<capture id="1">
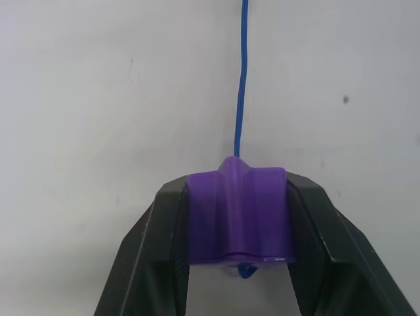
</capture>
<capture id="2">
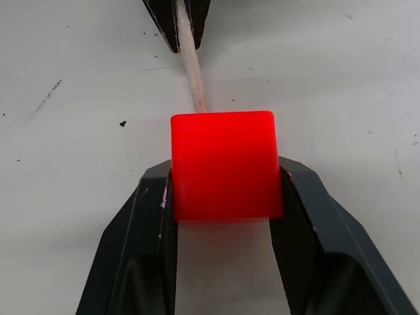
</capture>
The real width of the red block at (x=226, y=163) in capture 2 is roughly 29 millimetres.
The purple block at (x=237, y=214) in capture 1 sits 73 millimetres from the camera.
